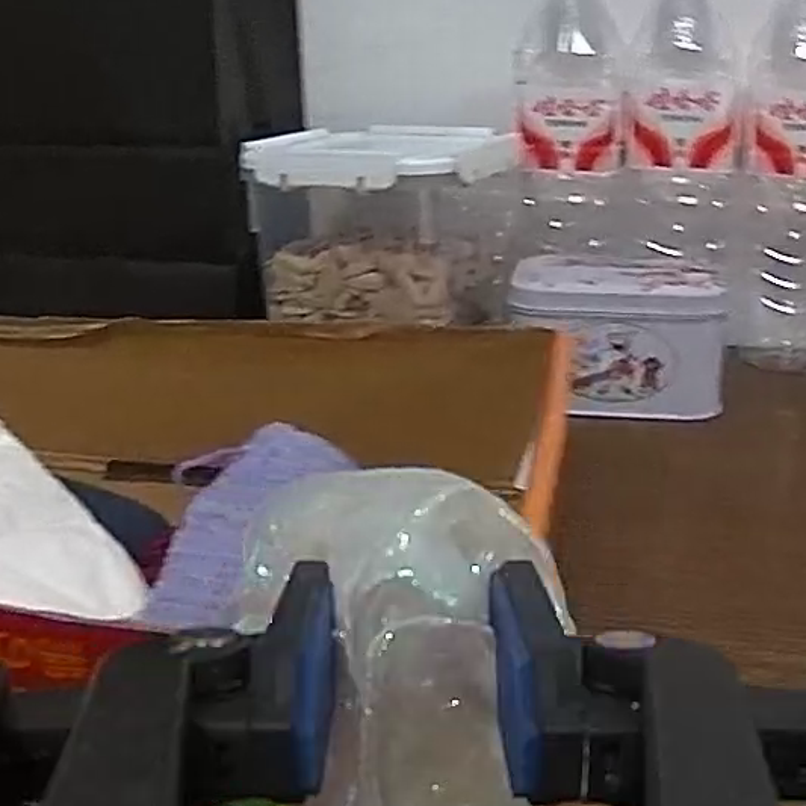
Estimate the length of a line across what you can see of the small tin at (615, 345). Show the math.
Actual span ≈ 7.6 cm
Edge pixels: (610, 418), (622, 262)
Span in pixels = √((622 - 610)² + (418 - 262)²) = 156 px
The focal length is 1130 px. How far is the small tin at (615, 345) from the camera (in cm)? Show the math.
Distance from the camera = focal length · actual span / span in pixels = 1130 · 7.6 / 156 = 55.1 cm
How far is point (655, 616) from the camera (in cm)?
35.7
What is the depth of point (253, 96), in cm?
60.1
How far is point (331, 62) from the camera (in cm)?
66.9
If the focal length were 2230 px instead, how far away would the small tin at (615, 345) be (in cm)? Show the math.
Distance from the camera = focal length · actual span / span in pixels = 2230 · 7.6 / 156 = 108.6 cm
